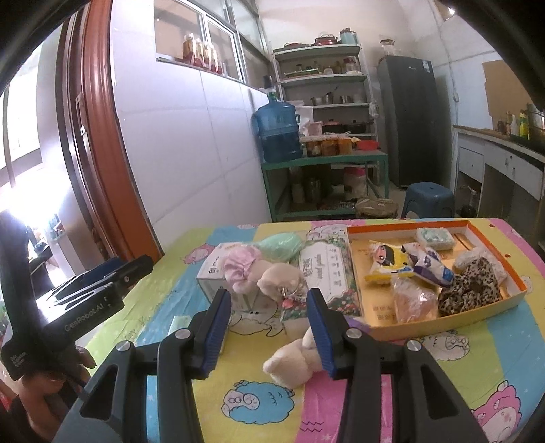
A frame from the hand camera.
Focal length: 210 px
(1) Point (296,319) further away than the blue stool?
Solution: No
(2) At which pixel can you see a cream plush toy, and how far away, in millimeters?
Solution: (295,361), 162 millimetres
